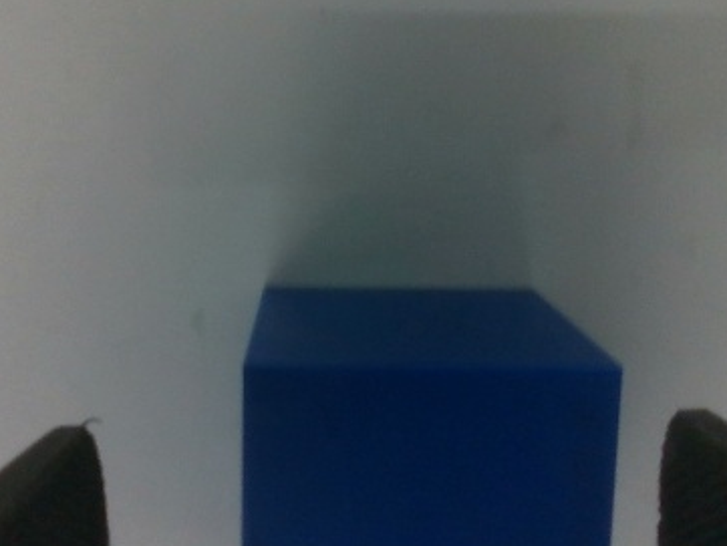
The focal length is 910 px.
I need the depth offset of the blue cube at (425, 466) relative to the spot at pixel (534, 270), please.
Depth difference is -4.7 cm.

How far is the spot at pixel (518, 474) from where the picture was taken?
Around 12.5 cm.

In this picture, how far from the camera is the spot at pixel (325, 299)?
It's 16.5 cm away.

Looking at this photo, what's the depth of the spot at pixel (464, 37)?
The camera is 16.1 cm from the spot at pixel (464, 37).

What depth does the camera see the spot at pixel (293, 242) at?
Maybe 16.8 cm.

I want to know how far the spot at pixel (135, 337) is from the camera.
Its depth is about 17.0 cm.

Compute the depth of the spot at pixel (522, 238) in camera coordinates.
The depth is 16.9 cm.

